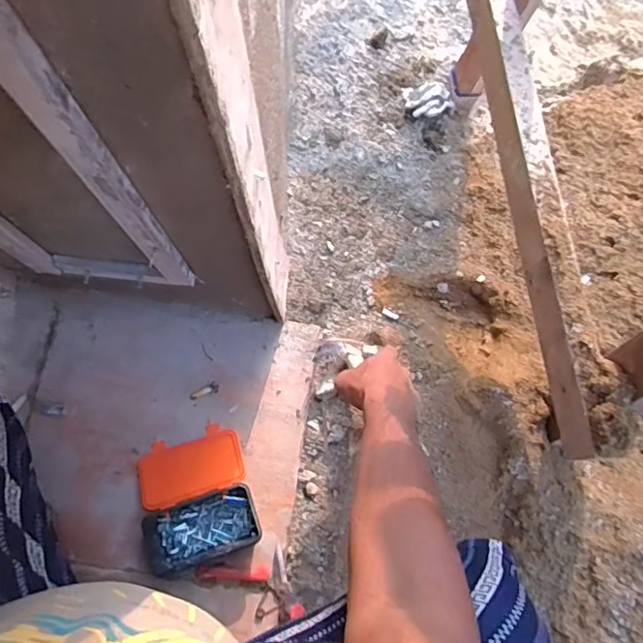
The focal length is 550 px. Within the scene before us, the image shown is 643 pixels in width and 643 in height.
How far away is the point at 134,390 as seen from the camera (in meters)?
0.799

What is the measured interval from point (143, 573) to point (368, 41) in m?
0.969

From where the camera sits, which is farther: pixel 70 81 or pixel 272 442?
pixel 272 442

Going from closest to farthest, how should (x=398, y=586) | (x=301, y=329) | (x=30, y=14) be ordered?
(x=30, y=14) < (x=398, y=586) < (x=301, y=329)

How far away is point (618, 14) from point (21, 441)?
1433mm

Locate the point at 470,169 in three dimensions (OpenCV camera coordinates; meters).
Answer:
(0.255, -0.260, 0.936)

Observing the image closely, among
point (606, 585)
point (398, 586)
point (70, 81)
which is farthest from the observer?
point (606, 585)

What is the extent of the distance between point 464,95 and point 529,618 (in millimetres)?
829

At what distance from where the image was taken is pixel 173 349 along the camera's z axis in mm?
811

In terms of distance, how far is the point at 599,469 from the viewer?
700 millimetres

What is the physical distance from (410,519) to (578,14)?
1242 millimetres

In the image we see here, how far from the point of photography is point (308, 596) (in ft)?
2.507

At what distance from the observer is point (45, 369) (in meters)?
0.796

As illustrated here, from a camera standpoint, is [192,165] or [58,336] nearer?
[192,165]

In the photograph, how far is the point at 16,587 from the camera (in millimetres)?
459

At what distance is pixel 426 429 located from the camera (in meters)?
0.797

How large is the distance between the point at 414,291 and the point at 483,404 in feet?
0.732

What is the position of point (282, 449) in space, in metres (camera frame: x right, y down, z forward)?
(-0.056, 0.185, 0.786)

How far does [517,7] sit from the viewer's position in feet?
2.454

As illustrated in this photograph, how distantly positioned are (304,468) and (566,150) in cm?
66.0

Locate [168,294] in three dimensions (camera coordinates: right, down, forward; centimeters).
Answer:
(-22.9, -4.0, 82.0)

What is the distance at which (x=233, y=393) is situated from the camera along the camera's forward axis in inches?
31.47

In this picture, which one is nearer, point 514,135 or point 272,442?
point 514,135
